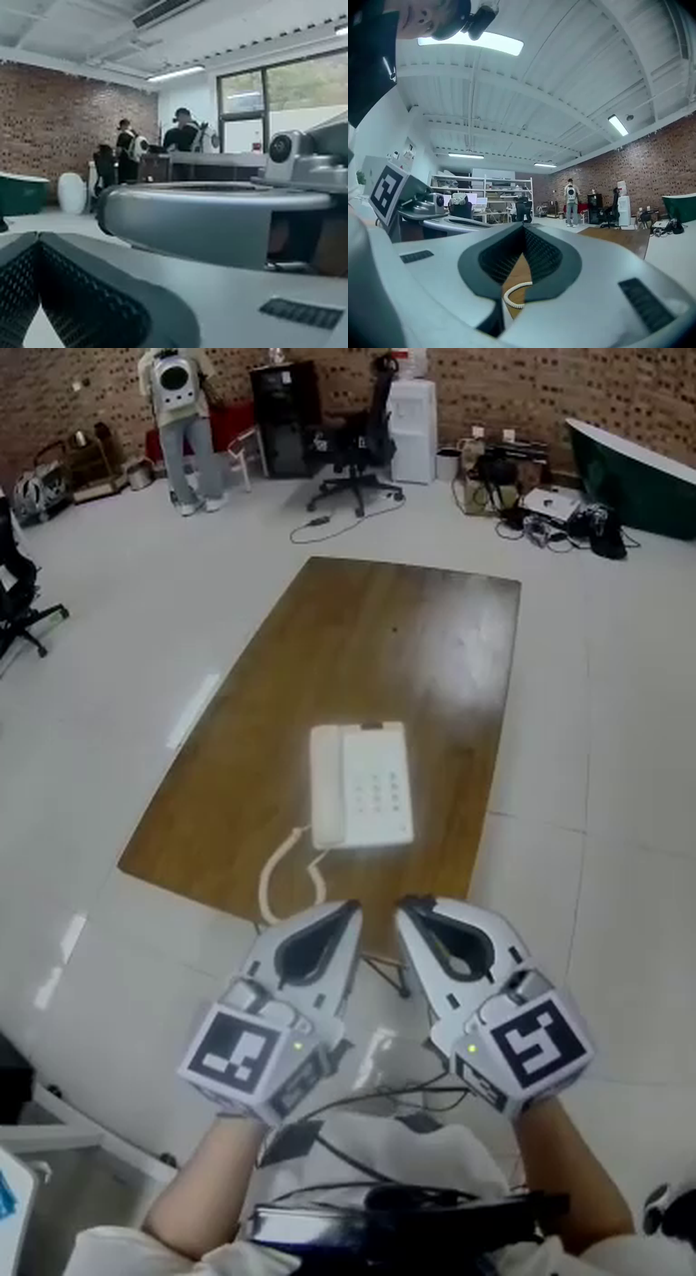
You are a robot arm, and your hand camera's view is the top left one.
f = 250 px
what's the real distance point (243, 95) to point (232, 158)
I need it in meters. Close to 3.141m.
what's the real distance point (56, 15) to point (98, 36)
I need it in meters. Close to 0.803m.
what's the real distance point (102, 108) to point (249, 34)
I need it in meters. Close to 2.666m.
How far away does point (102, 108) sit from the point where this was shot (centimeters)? About 430.2cm.
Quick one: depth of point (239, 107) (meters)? 4.631m, roughly.
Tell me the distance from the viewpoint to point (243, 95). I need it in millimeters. Its depth is about 4558mm.
